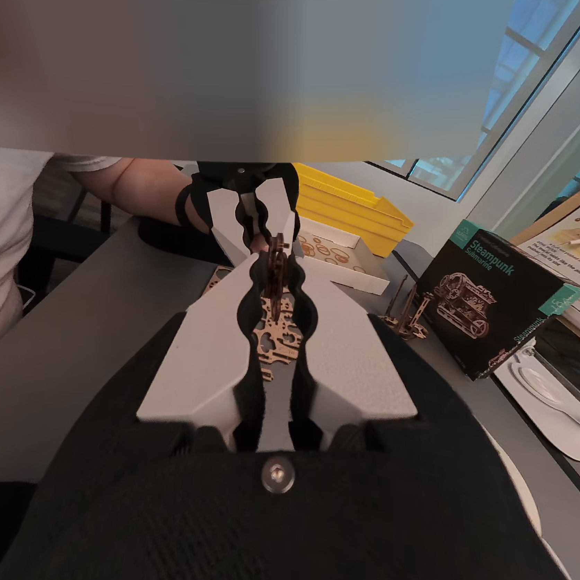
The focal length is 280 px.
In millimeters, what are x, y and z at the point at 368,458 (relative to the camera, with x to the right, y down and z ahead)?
(14, 31, 54)

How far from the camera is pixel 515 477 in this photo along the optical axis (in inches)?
11.02

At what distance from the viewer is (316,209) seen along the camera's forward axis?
1.963 ft

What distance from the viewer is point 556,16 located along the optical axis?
240.4 centimetres

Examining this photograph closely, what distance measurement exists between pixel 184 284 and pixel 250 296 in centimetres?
26.3

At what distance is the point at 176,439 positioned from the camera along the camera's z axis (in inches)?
2.35

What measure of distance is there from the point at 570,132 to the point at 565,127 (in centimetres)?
8.0

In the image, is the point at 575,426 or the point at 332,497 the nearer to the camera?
the point at 332,497

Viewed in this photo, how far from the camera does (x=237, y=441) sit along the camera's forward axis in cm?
22.0

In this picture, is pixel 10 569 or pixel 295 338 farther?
pixel 295 338

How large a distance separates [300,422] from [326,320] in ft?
0.63

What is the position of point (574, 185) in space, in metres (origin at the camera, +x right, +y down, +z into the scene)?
(3.282, -1.223, 3.280)

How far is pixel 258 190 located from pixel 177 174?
225mm

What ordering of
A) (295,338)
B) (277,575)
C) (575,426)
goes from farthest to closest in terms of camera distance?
(575,426)
(295,338)
(277,575)

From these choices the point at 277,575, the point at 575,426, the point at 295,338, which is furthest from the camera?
the point at 575,426

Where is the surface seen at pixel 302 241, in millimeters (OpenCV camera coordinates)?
(24, -102, 577)

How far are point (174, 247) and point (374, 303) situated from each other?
33.4 centimetres

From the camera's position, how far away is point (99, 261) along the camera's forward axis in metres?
0.31

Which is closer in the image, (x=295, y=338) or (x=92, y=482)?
(x=92, y=482)

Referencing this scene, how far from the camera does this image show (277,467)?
54 millimetres

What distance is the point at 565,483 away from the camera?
32.4 cm

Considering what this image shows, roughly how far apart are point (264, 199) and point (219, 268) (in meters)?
0.19

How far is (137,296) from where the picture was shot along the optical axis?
0.29m
